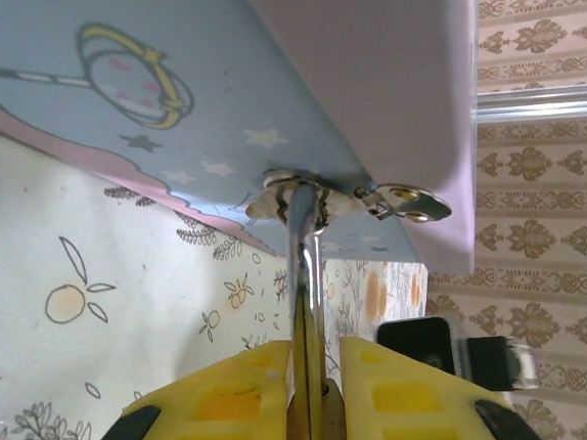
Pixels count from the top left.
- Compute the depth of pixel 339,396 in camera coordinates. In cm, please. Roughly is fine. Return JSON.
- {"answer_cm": 8}
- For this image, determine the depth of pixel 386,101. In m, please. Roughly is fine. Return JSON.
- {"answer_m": 0.05}
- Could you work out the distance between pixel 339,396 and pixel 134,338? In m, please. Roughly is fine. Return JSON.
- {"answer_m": 0.05}
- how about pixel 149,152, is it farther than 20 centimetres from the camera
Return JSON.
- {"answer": false}
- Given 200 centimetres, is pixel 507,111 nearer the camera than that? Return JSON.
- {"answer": true}
